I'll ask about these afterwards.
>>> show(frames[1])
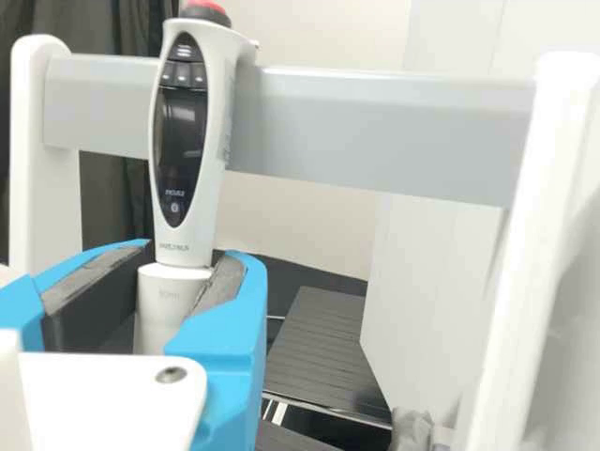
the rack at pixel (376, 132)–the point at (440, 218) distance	0.18 meters.
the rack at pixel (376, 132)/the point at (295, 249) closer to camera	The rack at pixel (376, 132).
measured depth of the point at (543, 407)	0.23 meters.
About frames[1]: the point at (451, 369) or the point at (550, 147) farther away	The point at (451, 369).
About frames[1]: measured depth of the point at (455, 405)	0.30 meters.
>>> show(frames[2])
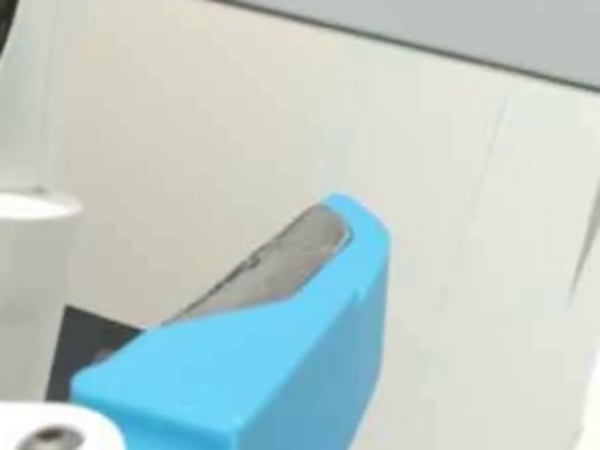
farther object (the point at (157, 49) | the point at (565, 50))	The point at (157, 49).
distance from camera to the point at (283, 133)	1.03 meters.
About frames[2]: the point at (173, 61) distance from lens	1.03 meters.
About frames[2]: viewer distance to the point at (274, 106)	1.02 meters.
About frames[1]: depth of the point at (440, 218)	0.33 meters.
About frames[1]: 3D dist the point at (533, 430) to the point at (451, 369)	0.07 meters.
